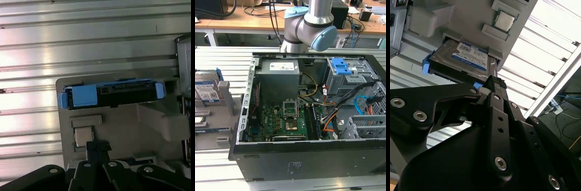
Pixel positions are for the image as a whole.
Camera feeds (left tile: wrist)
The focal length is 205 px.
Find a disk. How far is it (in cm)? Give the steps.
Position in the image: (115, 93)
Opposite edges: (59, 99), (164, 88)
Size in pixels = √((164 - 59)² + (99 - 88)²) = 106 px
Real size ≈ 11.2 cm
Distance = focal length · real size / size in pixels = 205 · 11.2 / 106 = 21.7 cm
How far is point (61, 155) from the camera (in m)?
0.373
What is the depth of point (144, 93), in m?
0.224
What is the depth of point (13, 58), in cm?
37.9
